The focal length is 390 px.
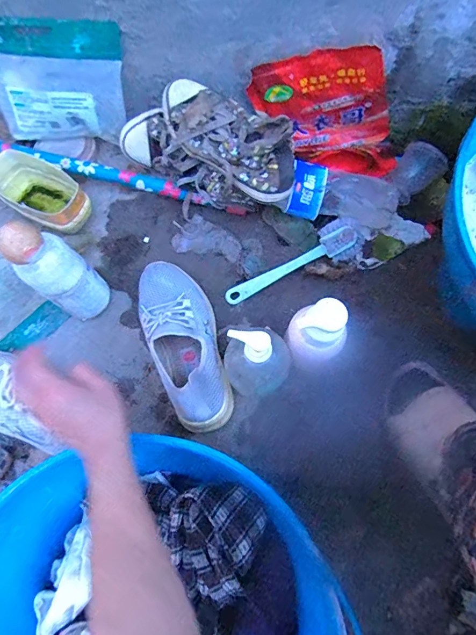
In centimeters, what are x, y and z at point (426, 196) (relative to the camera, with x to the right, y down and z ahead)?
(28.8, -18.6, 59.9)

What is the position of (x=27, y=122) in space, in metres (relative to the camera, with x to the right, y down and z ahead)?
(-0.332, -0.308, 0.617)

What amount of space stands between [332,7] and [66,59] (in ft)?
1.17

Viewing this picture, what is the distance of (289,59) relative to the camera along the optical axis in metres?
0.51

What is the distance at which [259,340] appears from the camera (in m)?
0.39

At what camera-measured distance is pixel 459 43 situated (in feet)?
1.59

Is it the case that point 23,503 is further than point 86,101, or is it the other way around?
point 86,101

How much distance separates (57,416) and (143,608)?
0.559 feet

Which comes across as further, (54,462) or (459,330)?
(459,330)

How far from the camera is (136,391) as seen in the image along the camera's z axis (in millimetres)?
535

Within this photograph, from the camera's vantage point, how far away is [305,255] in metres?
0.57

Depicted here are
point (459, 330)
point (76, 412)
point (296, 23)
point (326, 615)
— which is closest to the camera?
point (76, 412)

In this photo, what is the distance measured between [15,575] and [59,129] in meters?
0.62

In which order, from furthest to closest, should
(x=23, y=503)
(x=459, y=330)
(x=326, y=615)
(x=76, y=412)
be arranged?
1. (x=459, y=330)
2. (x=23, y=503)
3. (x=326, y=615)
4. (x=76, y=412)

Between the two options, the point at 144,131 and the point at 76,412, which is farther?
the point at 144,131

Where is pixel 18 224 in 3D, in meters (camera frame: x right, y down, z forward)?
(-0.221, -0.093, 0.393)

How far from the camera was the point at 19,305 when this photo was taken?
58.6 centimetres

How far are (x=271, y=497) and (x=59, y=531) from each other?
0.29 m

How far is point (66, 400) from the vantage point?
0.35 m

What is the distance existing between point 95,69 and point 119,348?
392mm

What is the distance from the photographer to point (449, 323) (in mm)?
559

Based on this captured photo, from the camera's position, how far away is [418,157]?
57.1cm

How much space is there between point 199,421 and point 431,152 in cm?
49.6
